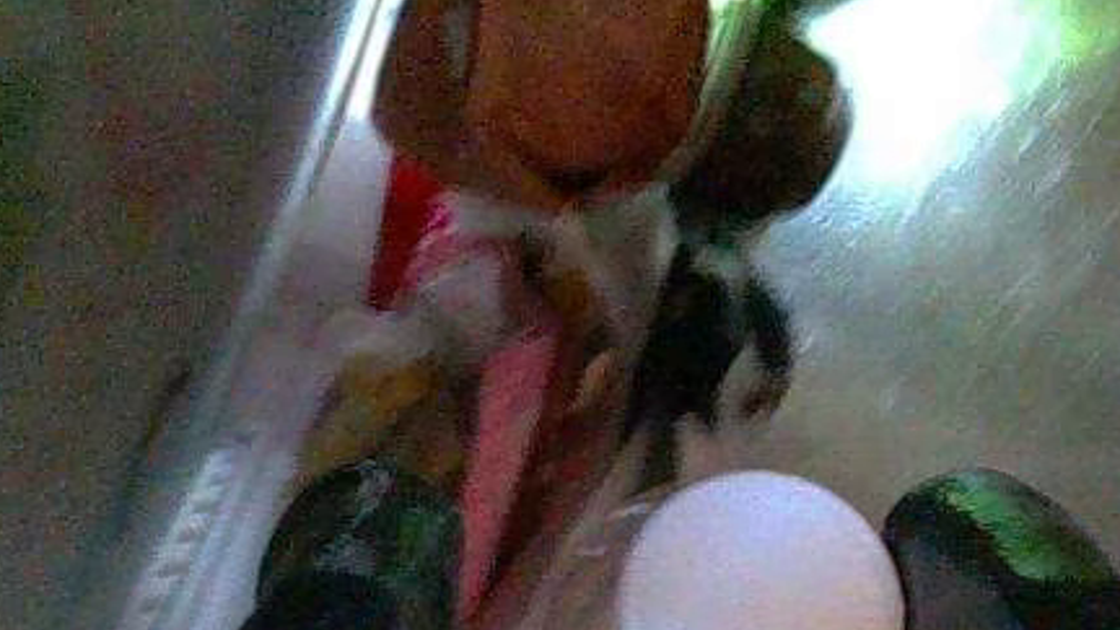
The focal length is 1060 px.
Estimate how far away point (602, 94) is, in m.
0.270
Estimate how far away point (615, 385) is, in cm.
30.0
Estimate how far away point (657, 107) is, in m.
0.274
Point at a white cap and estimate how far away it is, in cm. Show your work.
Position in the image: (763, 600)
Edge pixels: (618, 623), (900, 623)
Size in pixels = 900 − 618 = 282 px
Physical size ≈ 2.6 cm
Distance = focal length × physical size ÷ size in pixels = 1060 × 2.6 ÷ 282 = 9.8 cm
